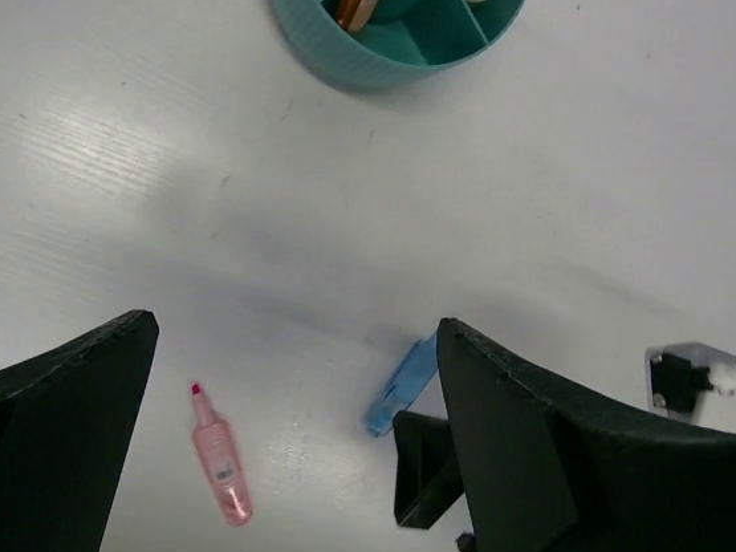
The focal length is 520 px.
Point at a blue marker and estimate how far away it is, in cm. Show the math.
Pixel: (418, 365)
Edges: (391, 375), (418, 395)
Apparent span = √((418 − 391)² + (395 − 375)²) = 34 px
Physical span ≈ 2.6 cm
Distance = focal length × physical span / apparent span = 520 × 2.6 / 34 = 39.8 cm
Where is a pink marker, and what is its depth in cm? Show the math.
Pixel: (212, 434)
Edges: (201, 460), (236, 448)
Apparent span = √((236 − 201)² + (460 − 448)²) = 37 px
Physical span ≈ 2.6 cm
Distance = focal length × physical span / apparent span = 520 × 2.6 / 37 = 36.5 cm
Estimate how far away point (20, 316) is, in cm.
34.0
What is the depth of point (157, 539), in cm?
38.6
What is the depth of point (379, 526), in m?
0.435
